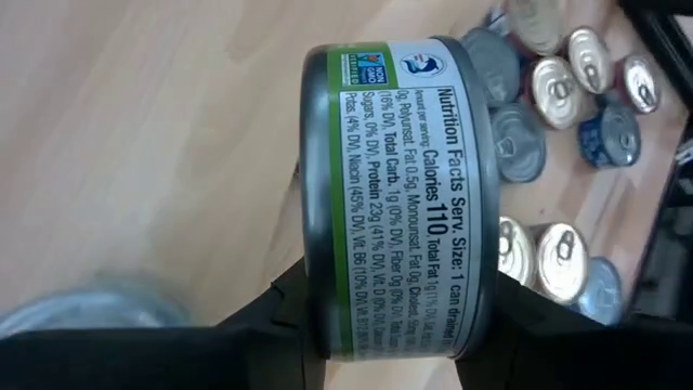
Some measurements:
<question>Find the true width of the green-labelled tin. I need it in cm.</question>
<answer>I'd say 3.7 cm.</answer>
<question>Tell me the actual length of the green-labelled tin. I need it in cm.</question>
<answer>7.1 cm, roughly.</answer>
